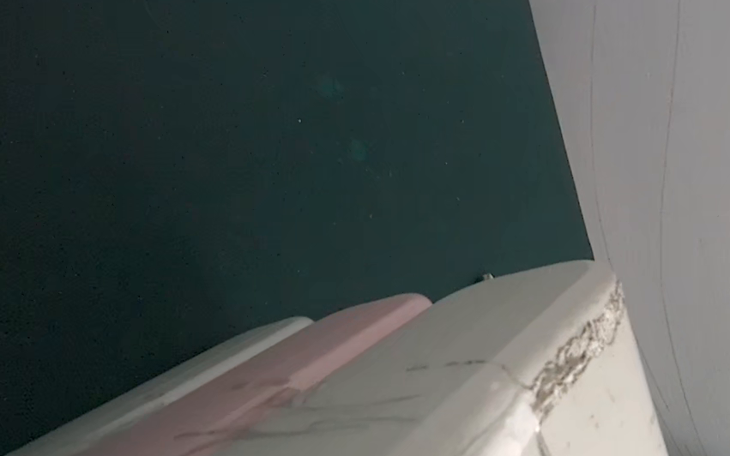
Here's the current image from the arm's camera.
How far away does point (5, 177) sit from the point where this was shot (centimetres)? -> 29.5
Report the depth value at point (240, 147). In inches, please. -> 14.3
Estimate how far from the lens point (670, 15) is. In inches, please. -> 22.8
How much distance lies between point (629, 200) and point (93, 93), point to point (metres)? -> 0.529
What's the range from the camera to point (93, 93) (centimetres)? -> 32.6
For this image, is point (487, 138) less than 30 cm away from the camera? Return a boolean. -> False
